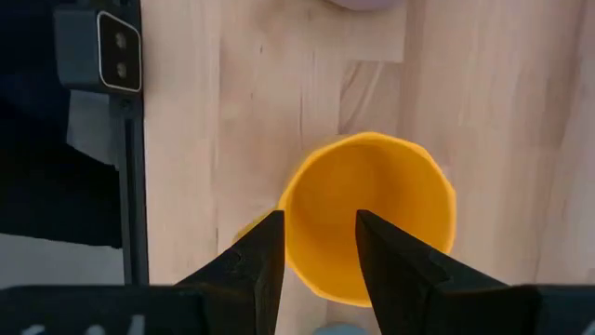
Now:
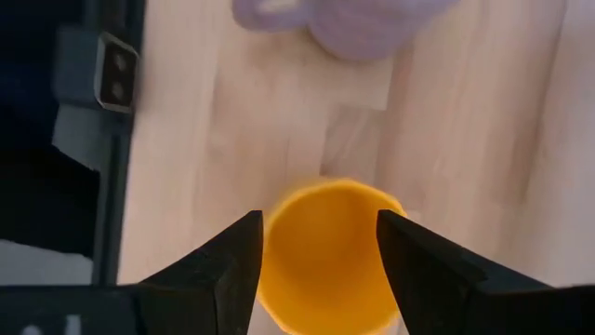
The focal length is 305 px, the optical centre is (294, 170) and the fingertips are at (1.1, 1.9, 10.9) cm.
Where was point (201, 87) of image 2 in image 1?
[206, 58]
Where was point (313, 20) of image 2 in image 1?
out of view
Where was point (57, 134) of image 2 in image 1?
[71, 126]
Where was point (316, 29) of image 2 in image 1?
out of view
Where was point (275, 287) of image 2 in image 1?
[303, 251]
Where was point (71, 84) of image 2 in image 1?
[74, 68]
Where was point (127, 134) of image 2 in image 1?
[140, 118]
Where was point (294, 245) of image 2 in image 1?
[318, 211]
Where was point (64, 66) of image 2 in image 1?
[65, 50]
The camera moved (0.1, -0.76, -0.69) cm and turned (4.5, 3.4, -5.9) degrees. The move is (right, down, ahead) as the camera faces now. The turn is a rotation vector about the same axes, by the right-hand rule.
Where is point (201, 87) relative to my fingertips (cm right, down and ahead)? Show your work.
Same point in image 1: (206, 58)
Lens distortion: small
With the camera's turn undone = (206, 58) rotated by (-4.5, -3.4, 5.9) degrees = (199, 74)
Shift in y = 74 - 87 = -13 px
Pixels from centre = 74 - 170 = -96 px
Depth = (focal length · move down - pixels from centre · move ahead) / shift = (305 · (-0.76) - (-96) · (-0.69)) / (-13) = (-231.8 - 66.24) / (-13) = -298.04 / (-13) = 22.9 cm
Right of the camera = (x - centre x) · depth / focal length = (201 - 294) · 22.9 / 305 = -7.0 cm
Down from the camera = (y - centre y) · depth / focal length = (87 - 170) · 22.9 / 305 = -6.2 cm
From the fingertips = (right, down, depth) - fingertips = (-7.0, -6.2, 22.9) - (1.1, 1.9, 10.9) = (-8.1, -8.1, 12.0) cm
Between the fingers? no
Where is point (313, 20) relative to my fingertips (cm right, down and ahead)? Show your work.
Same point in image 1: out of view, so can't triangulate
Estimated depth ≈ 20.2 cm
Right of the camera = (x - centre x) · depth / focal length = (313 - 294) · 20.2 / 305 = 1.3 cm
Down from the camera = (y - centre y) · depth / focal length = (20 - 170) · 20.2 / 305 = -9.9 cm
From the fingertips = (right, down, depth) - fingertips = (1.3, -9.9, 20.2) - (1.1, 1.9, 10.9) = (0.2, -11.8, 9.3) cm
Between the fingers? no
